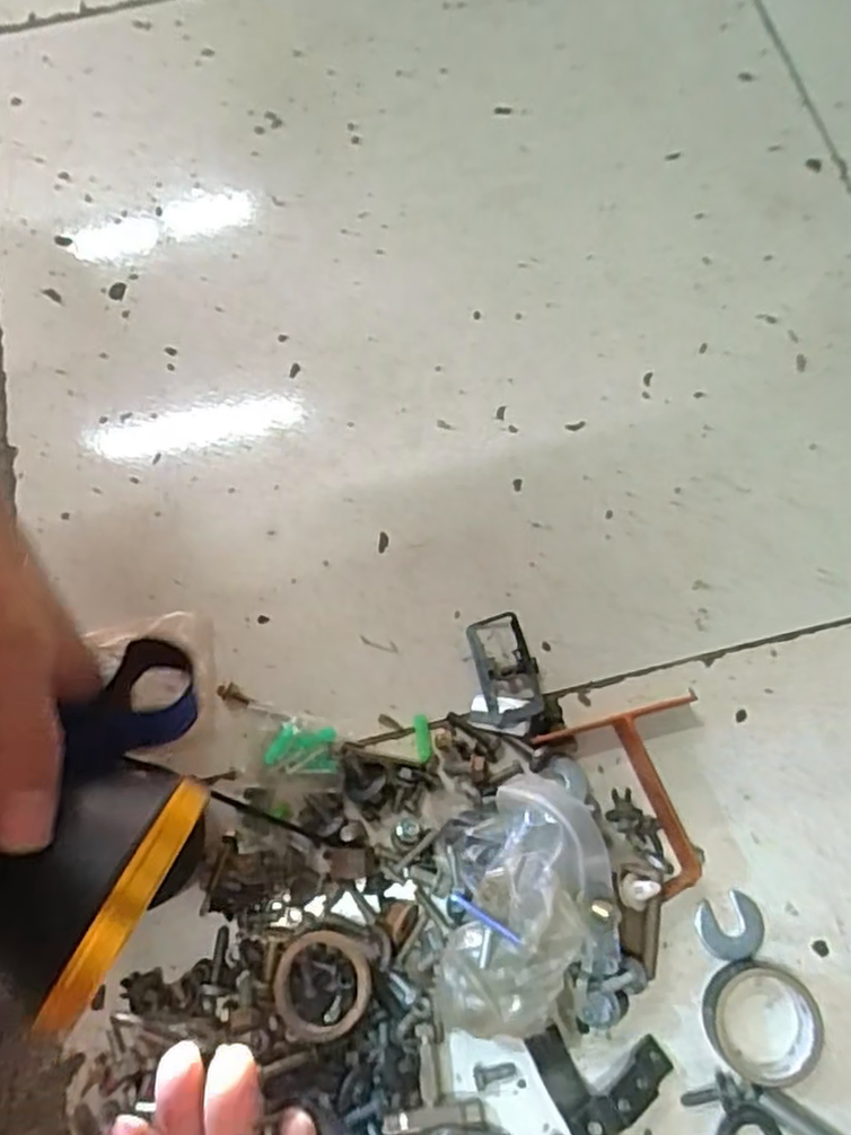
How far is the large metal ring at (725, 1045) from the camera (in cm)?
38.8
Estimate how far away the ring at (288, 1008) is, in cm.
38.3
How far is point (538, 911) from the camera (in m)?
0.357
